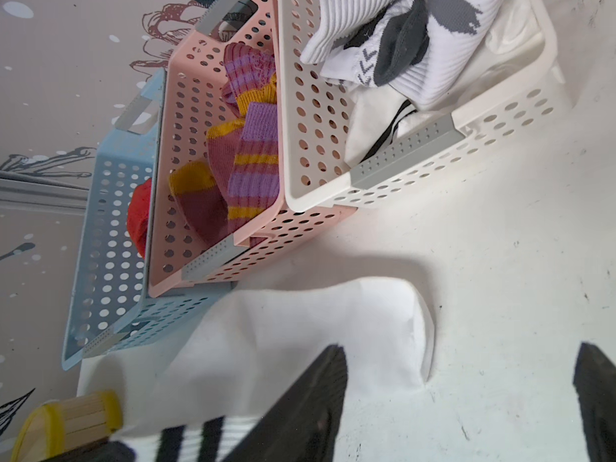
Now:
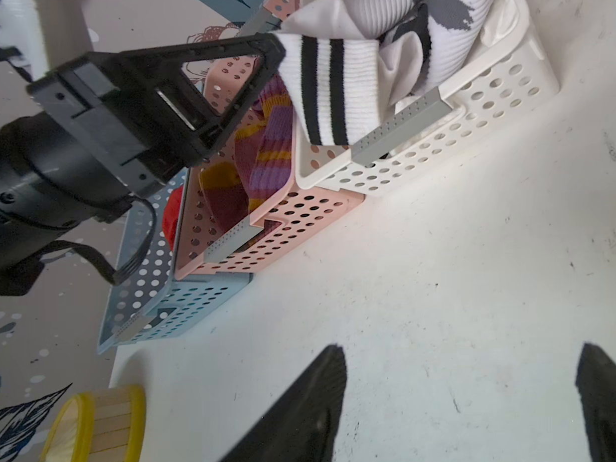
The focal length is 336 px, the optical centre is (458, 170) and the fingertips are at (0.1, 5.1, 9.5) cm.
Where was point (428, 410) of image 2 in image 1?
[435, 436]
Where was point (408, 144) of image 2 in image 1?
[412, 166]
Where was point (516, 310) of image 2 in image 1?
[527, 339]
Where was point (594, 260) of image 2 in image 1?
[610, 294]
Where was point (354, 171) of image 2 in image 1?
[351, 190]
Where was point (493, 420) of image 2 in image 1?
[504, 449]
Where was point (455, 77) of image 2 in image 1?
[471, 105]
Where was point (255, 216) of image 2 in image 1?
[241, 236]
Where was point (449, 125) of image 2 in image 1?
[457, 146]
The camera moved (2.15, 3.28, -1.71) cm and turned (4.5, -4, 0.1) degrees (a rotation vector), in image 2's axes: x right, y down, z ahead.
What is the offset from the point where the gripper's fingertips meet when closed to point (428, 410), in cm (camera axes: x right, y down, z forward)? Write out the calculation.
Match in image 1: (435, 436)
Lens distortion: small
With the camera's turn undone = (435, 436) rotated by (-4.5, 4, -0.1) degrees = (458, 481)
Shift in y = 481 − 410 = 71 px
Pixels from centre = 481 − 170 = 311 px
Depth = (focal length × move down − pixels from centre × move ahead) / shift = (336 × 3.28 − 311 × (-1.71)) / 71 = (1102.08 − (-531.81)) / 71 = 1633.89 / 71 = 23.0 cm
Right of the camera ≈ -2.1 cm
Down from the camera ≈ 15.4 cm
From the fingertips = (right, down, depth) − fingertips = (-2.1, 15.4, 23.0) − (0.1, 5.1, 9.5) = (-2.2, 10.3, 13.5) cm
Is that point where the fingertips would close? no
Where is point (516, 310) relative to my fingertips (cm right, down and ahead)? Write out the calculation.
Match in image 1: (527, 339)
Lens distortion: small
With the camera's turn undone = (527, 339) rotated by (-4.5, 4, -0.1) degrees = (556, 377)
Shift in y = 377 − 310 = 67 px
Pixels from centre = 377 − 170 = 207 px
Depth = (focal length × move down − pixels from centre × move ahead) / shift = (336 × 3.28 − 207 × (-1.71)) / 67 = (1102.08 − (-353.97)) / 67 = 1456.05 / 67 = 21.7 cm
Right of the camera ≈ 3.8 cm
Down from the camera ≈ 8.4 cm
From the fingertips = (right, down, depth) − fingertips = (3.8, 8.4, 21.7) − (0.1, 5.1, 9.5) = (3.7, 3.3, 12.2) cm
Is that point where the fingertips would close? no
